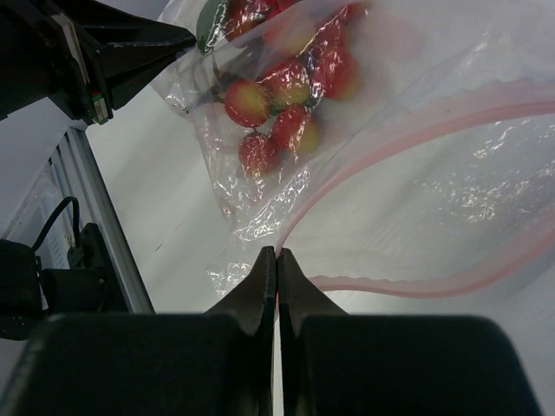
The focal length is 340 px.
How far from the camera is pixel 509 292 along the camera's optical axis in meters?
0.197

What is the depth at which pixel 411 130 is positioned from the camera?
24.1cm

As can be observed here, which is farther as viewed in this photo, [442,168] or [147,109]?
[147,109]

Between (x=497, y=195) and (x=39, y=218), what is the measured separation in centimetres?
63.9

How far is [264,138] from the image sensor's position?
0.927ft

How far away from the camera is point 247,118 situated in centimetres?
27.9

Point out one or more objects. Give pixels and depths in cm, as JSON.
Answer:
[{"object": "pink zipper strip", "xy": [375, 154], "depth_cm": 25.1}, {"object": "grapes", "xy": [282, 91], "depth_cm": 26.9}]

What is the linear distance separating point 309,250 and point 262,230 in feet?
0.151

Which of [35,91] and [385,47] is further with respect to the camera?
[385,47]

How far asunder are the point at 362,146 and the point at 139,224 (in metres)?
0.285

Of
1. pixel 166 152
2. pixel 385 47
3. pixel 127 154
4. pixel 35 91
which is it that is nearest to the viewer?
pixel 35 91

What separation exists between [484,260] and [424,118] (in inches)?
4.09

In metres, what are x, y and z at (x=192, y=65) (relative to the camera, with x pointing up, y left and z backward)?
(0.120, 0.073, -0.278)

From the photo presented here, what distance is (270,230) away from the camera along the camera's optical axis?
28.8 centimetres

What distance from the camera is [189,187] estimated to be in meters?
0.368

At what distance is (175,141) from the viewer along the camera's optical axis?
0.396 m

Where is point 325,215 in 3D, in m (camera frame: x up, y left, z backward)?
(-0.003, -0.035, -0.271)

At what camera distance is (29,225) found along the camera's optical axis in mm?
579
